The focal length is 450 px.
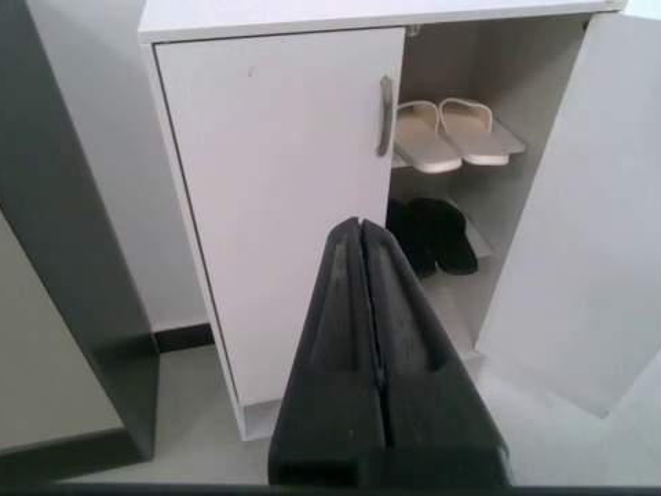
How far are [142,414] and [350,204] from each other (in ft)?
1.92

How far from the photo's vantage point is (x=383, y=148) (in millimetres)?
521

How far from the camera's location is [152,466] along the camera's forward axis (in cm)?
86.1

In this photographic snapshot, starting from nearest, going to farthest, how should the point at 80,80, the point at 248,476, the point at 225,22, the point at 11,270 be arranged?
the point at 225,22
the point at 11,270
the point at 80,80
the point at 248,476

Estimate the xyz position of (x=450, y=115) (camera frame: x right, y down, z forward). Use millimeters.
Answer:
(175, -195, 675)

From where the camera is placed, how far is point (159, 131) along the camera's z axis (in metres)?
0.73

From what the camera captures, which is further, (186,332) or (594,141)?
(186,332)

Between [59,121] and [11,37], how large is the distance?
12.9 centimetres

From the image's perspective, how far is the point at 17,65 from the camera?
531 millimetres

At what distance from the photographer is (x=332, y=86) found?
46.5cm

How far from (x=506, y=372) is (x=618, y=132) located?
62.8 centimetres

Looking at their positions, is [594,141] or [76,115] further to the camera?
[76,115]

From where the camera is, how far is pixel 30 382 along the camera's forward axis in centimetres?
63.7

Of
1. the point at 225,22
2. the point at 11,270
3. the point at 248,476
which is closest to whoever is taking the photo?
the point at 225,22

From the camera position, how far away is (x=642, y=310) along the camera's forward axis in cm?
62.7

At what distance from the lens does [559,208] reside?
63.2 centimetres

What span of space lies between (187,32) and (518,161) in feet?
1.62

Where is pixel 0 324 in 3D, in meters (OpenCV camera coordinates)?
(-0.412, 0.095, 0.556)

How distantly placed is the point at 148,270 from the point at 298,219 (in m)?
0.47

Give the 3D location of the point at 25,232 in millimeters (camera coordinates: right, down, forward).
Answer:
(-338, -17, 495)

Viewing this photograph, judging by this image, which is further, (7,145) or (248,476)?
(248,476)

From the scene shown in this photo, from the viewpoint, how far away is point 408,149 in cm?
63.0

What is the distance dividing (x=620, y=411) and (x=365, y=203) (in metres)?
0.80
